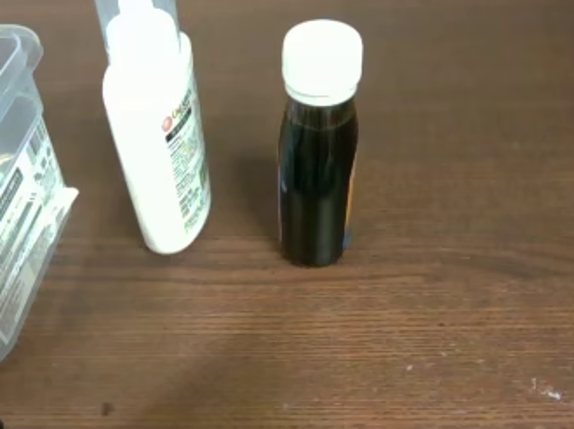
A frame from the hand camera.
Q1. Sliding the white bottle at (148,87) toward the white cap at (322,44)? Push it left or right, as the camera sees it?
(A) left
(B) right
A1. (B)

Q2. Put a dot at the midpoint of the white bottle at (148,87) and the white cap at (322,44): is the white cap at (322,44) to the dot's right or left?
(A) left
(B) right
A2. (B)

